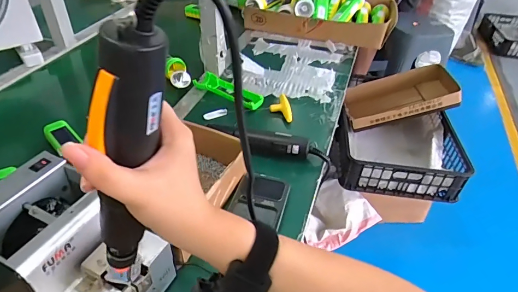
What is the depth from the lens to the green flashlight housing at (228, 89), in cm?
79.4
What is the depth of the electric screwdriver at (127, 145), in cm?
25.4
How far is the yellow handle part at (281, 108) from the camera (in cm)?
75.3
